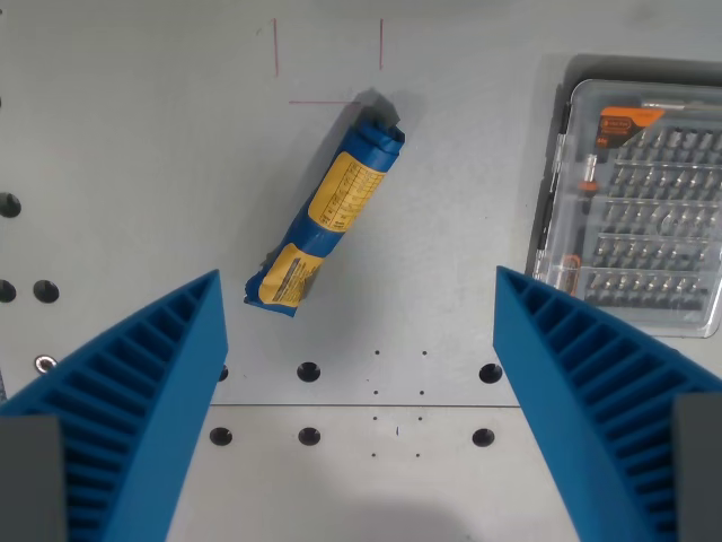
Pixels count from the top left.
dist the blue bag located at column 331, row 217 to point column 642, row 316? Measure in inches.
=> Roughly 9.6 inches.
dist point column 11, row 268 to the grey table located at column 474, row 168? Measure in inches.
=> Roughly 12.9 inches.
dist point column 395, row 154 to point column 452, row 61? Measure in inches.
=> Roughly 2.7 inches.
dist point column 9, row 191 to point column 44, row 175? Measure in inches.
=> Roughly 1.1 inches.
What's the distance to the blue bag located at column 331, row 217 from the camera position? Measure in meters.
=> It's roughly 0.432 meters from the lens.
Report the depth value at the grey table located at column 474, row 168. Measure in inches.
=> 18.1 inches from the camera.
